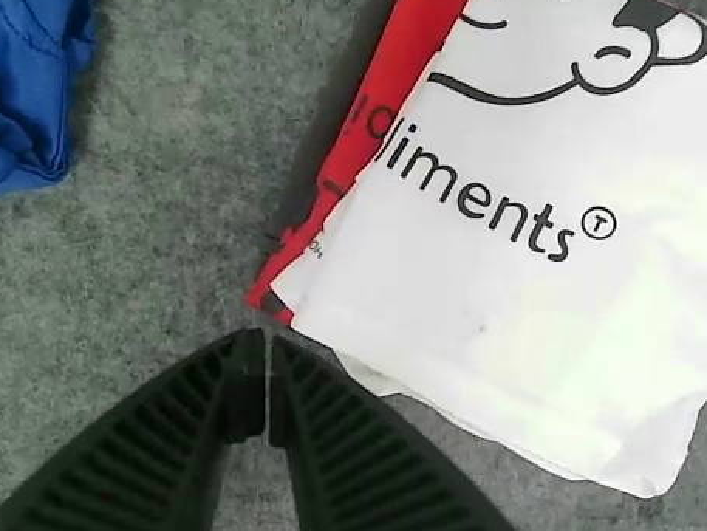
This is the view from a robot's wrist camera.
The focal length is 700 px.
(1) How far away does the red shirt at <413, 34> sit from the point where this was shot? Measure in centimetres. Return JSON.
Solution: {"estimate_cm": 25.3}
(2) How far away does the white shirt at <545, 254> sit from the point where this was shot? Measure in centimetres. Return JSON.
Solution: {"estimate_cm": 24.9}
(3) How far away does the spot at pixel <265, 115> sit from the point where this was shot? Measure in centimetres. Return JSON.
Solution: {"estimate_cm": 27.3}
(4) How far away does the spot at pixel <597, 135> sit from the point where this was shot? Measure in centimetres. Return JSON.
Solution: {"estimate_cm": 24.8}
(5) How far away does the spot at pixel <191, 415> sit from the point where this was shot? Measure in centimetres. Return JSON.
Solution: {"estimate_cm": 10.7}
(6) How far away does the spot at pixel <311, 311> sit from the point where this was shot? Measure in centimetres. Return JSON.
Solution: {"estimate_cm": 23.6}
